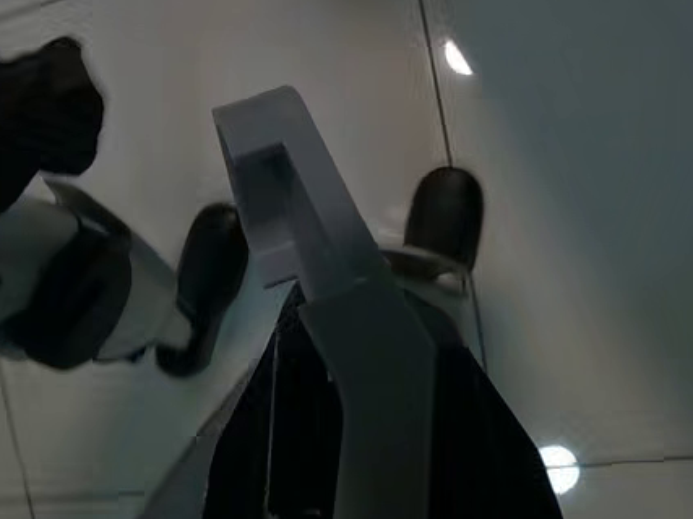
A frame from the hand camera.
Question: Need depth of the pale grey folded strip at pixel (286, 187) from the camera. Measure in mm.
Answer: about 118 mm

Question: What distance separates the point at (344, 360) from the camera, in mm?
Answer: about 78 mm

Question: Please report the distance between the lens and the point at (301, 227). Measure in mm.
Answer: about 116 mm

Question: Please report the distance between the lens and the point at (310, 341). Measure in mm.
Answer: about 82 mm

